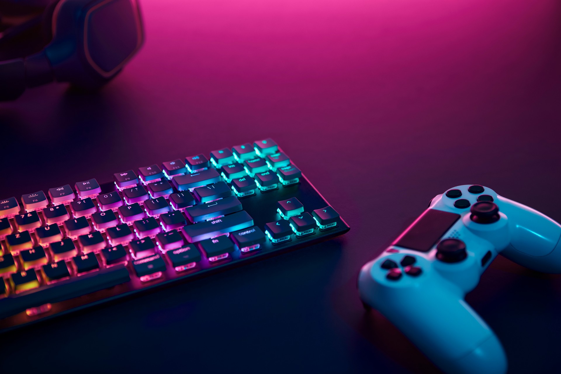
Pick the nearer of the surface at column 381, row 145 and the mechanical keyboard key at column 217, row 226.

The mechanical keyboard key at column 217, row 226.

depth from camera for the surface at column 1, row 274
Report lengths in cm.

49.2 cm.

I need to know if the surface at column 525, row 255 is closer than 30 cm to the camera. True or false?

False.

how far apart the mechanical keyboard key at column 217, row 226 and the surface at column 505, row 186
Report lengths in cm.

23.1 cm.

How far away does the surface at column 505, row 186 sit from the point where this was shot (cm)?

60.3 cm.

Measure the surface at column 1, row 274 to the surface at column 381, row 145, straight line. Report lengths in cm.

33.0 cm.

